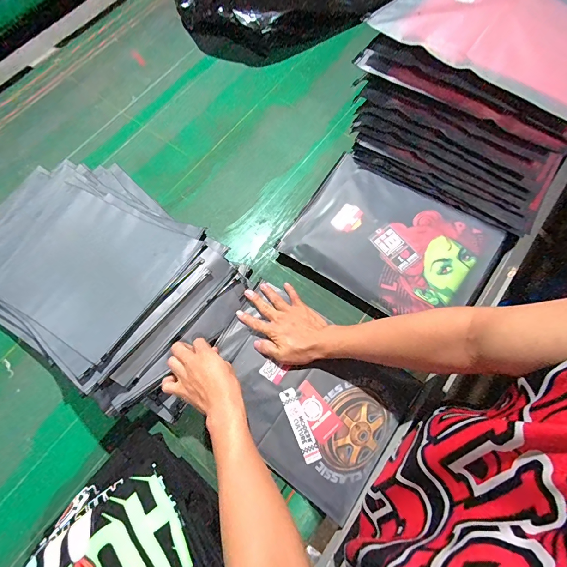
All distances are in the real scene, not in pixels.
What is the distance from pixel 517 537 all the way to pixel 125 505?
41.9cm

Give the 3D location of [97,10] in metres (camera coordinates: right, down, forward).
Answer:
(-0.554, -0.813, 0.997)

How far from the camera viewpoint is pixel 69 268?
0.653m

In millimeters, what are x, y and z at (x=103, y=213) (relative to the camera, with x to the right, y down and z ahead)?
(-369, -144, 687)

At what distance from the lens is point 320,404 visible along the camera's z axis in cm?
55.1

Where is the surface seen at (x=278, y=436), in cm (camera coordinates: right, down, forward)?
(-0.9, 24.8, 54.2)

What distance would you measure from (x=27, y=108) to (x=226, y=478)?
39.57 inches

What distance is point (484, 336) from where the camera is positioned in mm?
361

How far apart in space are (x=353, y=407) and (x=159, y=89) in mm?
871

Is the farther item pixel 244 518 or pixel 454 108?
pixel 454 108

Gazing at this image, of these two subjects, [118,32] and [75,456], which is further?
[118,32]

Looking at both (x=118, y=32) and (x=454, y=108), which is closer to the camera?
(x=454, y=108)

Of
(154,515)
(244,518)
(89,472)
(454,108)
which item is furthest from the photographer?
(89,472)

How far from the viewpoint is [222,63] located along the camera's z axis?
83.7 cm

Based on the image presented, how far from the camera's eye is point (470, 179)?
0.582 metres

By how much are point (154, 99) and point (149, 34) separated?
0.876ft

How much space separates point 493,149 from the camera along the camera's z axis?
0.521m

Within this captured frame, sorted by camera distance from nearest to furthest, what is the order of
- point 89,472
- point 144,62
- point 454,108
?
point 454,108, point 89,472, point 144,62

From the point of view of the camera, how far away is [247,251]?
68.0 centimetres

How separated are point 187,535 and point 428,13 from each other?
773 millimetres

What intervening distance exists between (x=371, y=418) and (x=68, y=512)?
459 mm

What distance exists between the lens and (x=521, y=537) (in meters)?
0.227

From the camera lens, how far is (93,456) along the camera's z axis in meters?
0.570
